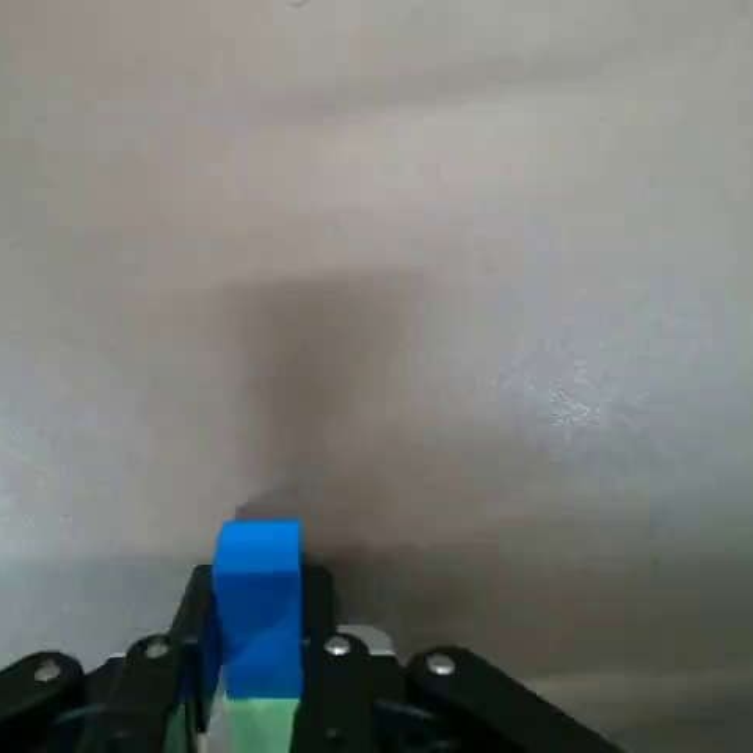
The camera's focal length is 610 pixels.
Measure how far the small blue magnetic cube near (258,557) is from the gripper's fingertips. 0.028 m
